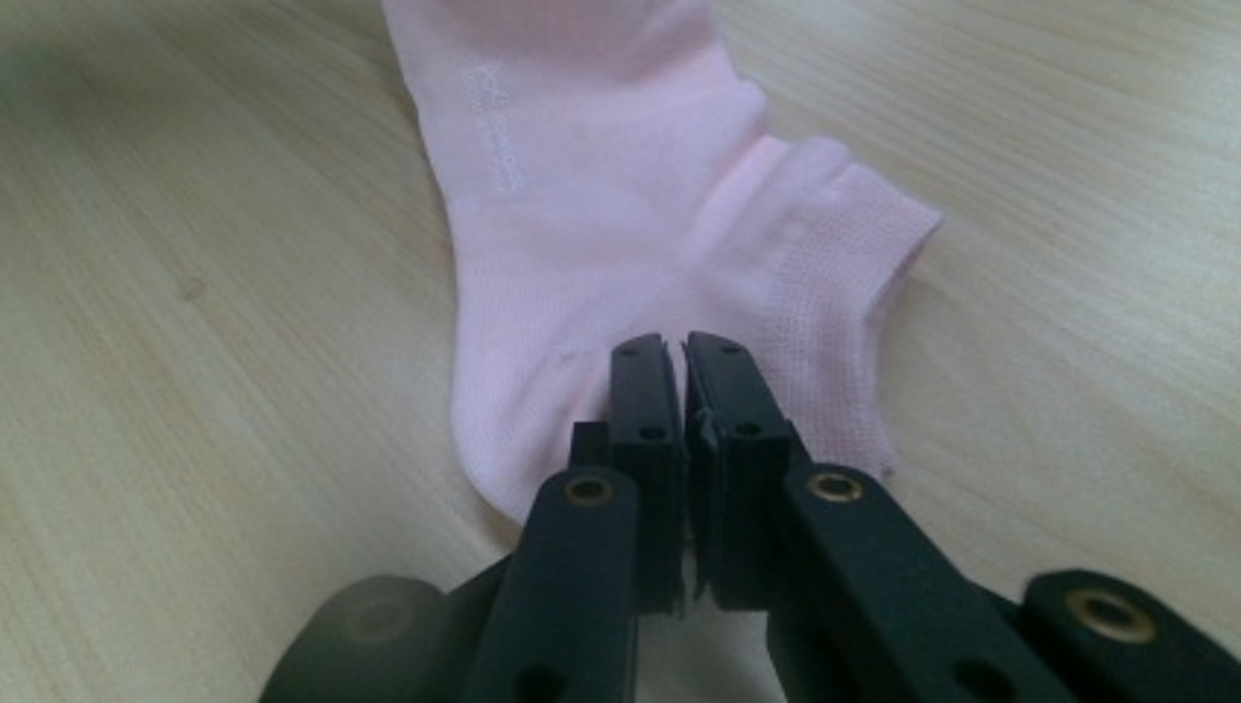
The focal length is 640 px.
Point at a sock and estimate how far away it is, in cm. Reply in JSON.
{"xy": [645, 221], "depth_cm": 12.8}
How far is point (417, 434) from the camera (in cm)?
11.7
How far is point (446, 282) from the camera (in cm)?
13.2
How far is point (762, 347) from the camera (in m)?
0.101
